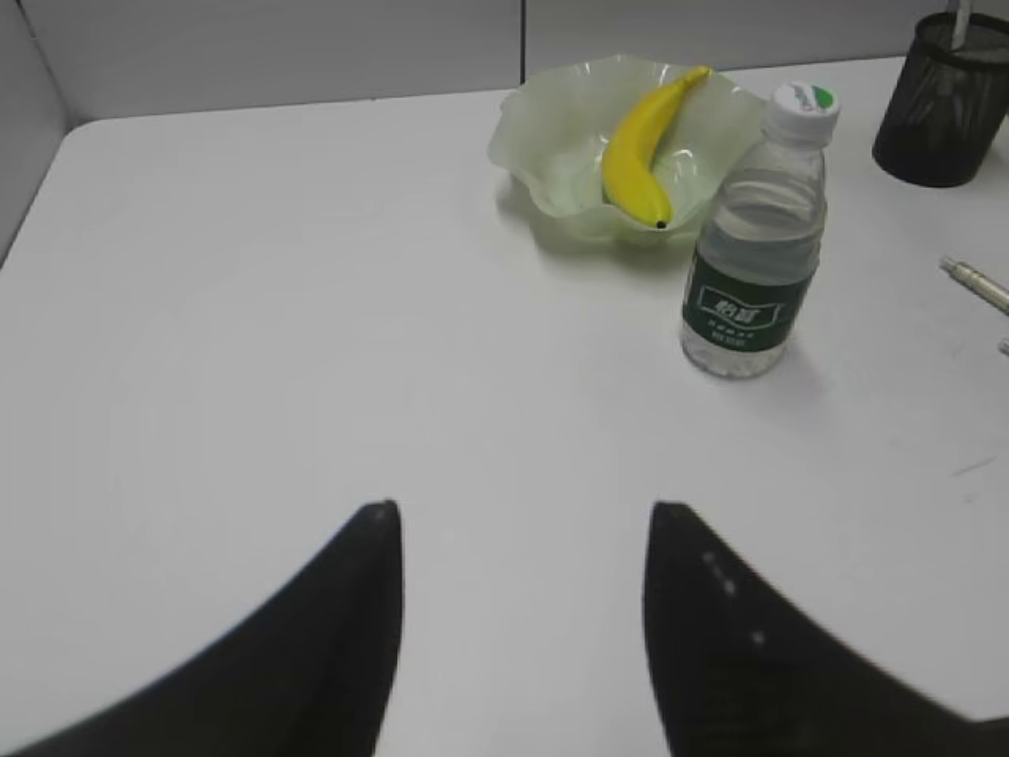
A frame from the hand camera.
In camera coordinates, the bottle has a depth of 15.7 in.
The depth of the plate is 23.8 in.
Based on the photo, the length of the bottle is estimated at 6.7 in.
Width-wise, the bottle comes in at 2.3 in.
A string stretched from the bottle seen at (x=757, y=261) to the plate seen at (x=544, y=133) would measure 10.2 in.
